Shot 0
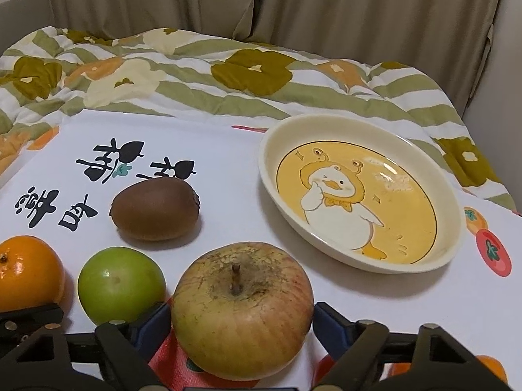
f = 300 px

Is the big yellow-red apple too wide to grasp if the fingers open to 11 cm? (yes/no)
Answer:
no
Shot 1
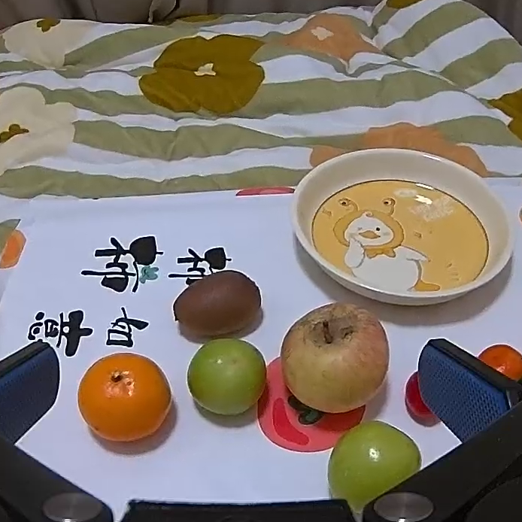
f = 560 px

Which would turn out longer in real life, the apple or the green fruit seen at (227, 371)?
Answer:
the apple
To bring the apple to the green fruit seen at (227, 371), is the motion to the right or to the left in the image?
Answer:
left
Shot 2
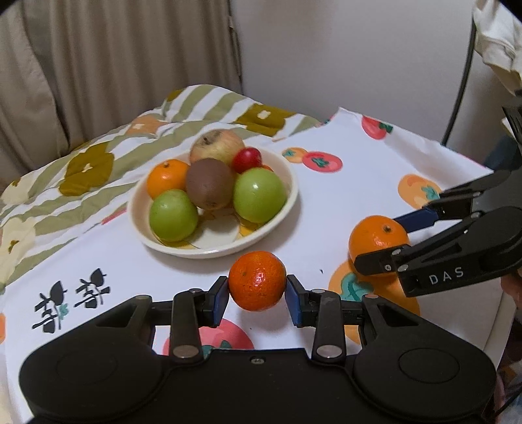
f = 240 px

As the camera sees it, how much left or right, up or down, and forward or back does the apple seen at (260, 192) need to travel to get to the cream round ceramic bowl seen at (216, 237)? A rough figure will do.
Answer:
left 5 cm, down 4 cm and forward 2 cm
